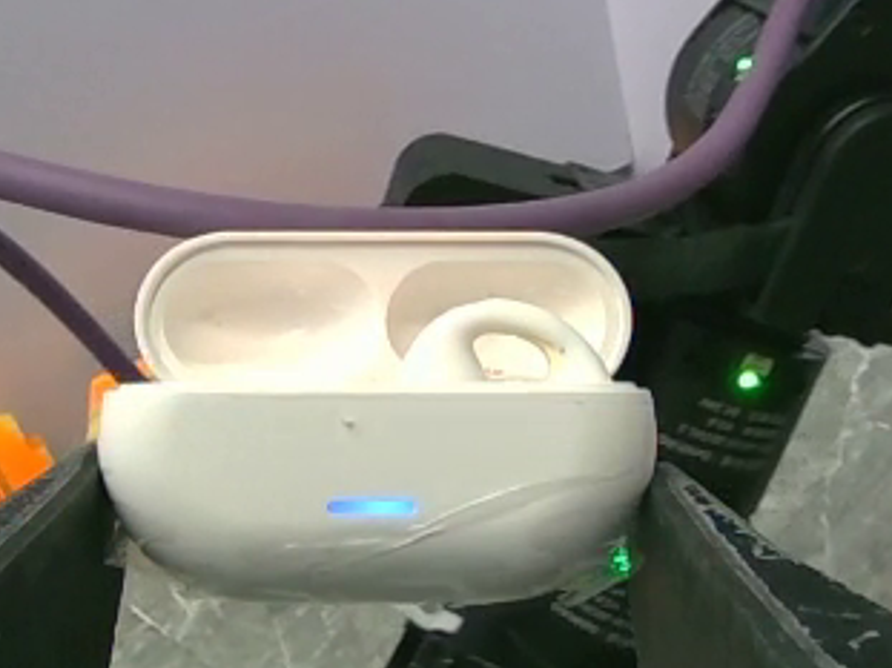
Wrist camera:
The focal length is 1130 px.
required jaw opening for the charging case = 64 mm
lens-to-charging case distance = 126 mm
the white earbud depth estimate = 137 mm
